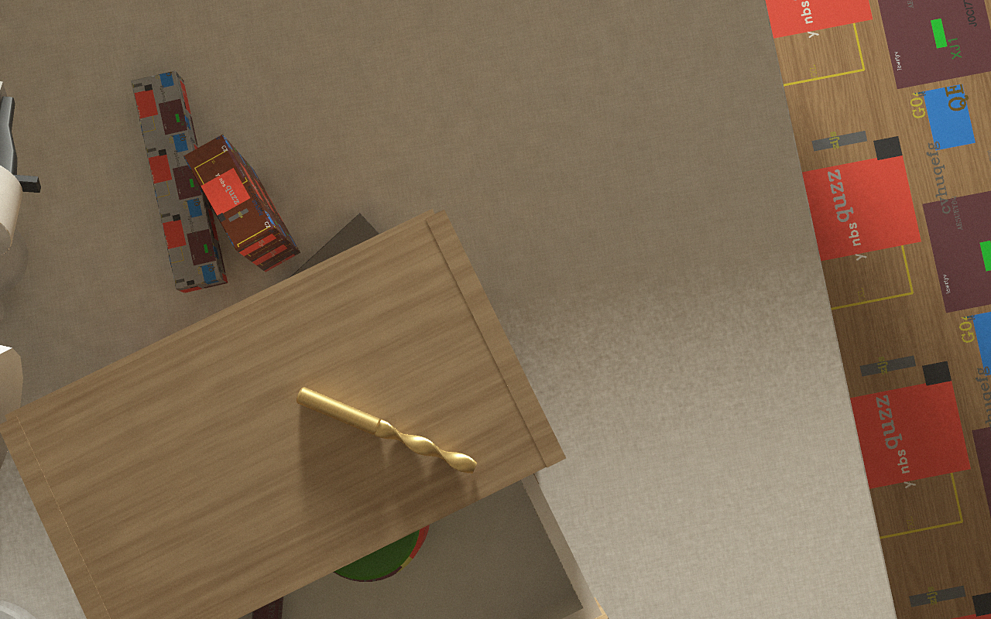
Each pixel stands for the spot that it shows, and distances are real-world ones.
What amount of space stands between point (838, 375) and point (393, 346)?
0.773 meters

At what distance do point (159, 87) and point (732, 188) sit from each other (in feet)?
1.855

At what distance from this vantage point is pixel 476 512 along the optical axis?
1.009 m

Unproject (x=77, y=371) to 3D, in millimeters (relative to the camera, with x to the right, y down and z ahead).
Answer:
(-406, 61, 1554)

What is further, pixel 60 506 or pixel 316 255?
pixel 316 255

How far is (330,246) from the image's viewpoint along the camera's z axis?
153.9cm

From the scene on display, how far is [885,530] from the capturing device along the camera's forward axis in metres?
2.378

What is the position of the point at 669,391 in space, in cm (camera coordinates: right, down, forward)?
(16.9, 8.0, 155.3)

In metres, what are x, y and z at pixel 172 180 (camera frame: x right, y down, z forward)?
(-0.309, -0.123, 1.527)

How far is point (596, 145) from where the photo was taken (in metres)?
1.573

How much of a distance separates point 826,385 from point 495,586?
64.5cm

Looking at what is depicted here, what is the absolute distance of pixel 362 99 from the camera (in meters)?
1.576

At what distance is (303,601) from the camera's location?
1.004m

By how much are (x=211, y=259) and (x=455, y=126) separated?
0.891ft

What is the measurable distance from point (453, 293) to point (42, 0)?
2.840 ft

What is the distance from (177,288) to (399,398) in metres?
0.684

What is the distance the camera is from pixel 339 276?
89.2 cm

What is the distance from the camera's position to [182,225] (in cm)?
152.3

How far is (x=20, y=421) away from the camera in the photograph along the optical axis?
0.885 m

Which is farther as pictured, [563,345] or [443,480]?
[563,345]
